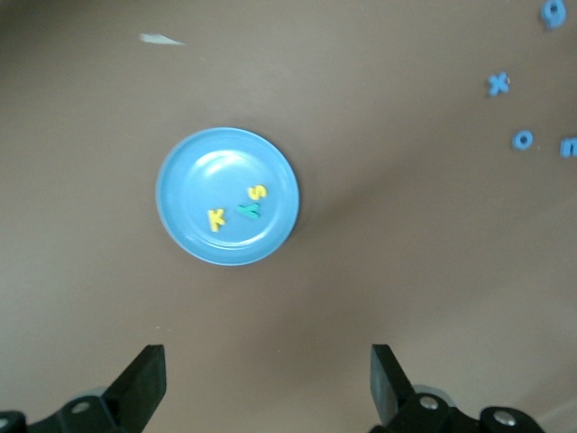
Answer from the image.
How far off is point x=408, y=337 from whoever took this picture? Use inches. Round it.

roughly 23 inches

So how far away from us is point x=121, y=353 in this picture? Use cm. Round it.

roughly 57 centimeters

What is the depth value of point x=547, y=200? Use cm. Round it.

roughly 52 centimeters

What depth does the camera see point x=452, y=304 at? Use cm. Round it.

roughly 56 centimeters

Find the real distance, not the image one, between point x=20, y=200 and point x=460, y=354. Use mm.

roughly 733 millimeters

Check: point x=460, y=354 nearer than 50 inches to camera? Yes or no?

yes

